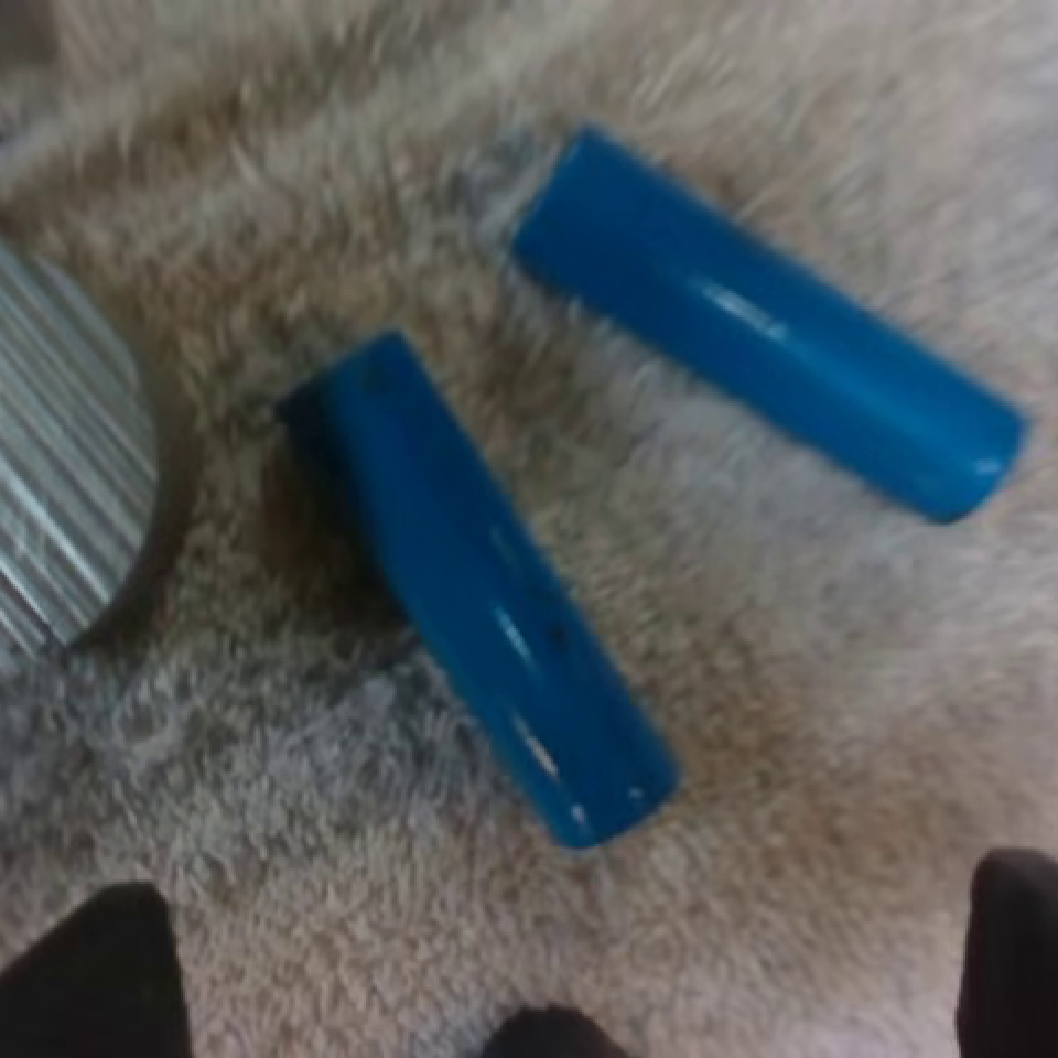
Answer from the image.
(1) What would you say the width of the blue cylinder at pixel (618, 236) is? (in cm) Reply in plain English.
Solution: The blue cylinder at pixel (618, 236) is approximately 1.7 centimetres in width.
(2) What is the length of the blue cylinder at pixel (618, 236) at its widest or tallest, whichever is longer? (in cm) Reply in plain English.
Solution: Measured end to end, the blue cylinder at pixel (618, 236) is approximately 6.4 centimetres.
